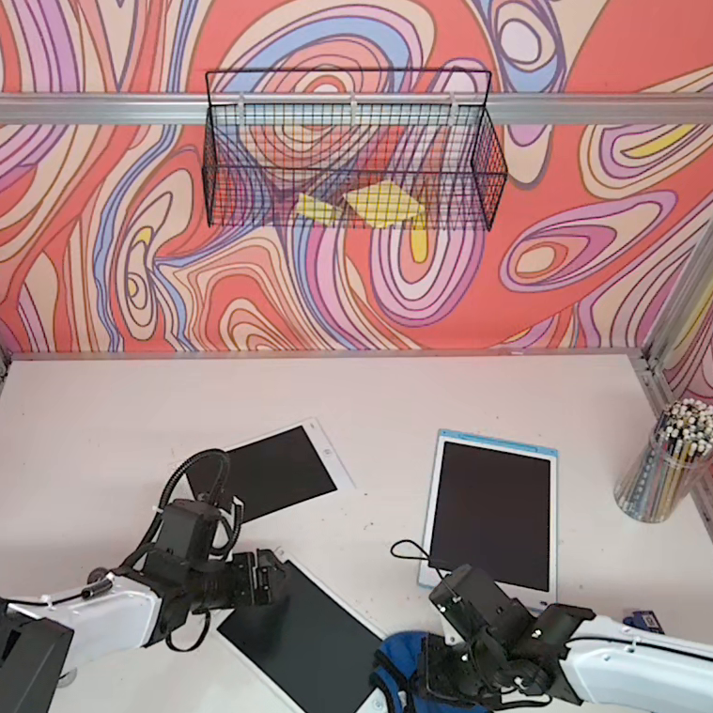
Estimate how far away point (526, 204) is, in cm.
103.7
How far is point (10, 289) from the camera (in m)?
1.160
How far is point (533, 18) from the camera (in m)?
0.862
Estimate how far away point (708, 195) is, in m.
1.044
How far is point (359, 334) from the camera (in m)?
1.254
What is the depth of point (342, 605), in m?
0.931
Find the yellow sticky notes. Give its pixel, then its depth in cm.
(379, 202), 92.3 cm
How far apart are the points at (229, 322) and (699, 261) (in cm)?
79.1
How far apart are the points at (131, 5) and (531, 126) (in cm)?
55.6
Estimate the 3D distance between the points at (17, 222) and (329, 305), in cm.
51.7
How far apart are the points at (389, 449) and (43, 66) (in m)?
0.721
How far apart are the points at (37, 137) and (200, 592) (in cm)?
66.7
